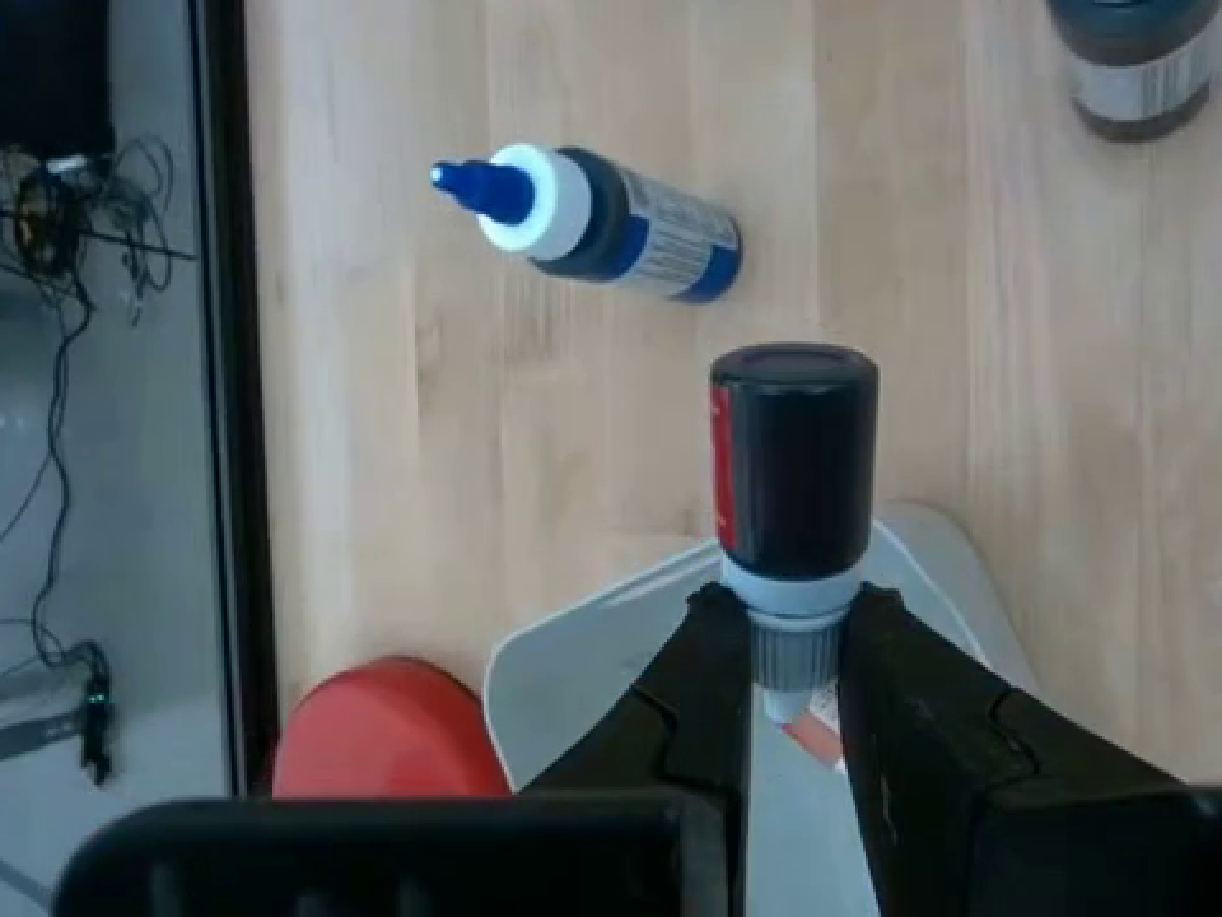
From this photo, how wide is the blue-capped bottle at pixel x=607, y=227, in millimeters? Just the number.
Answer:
33
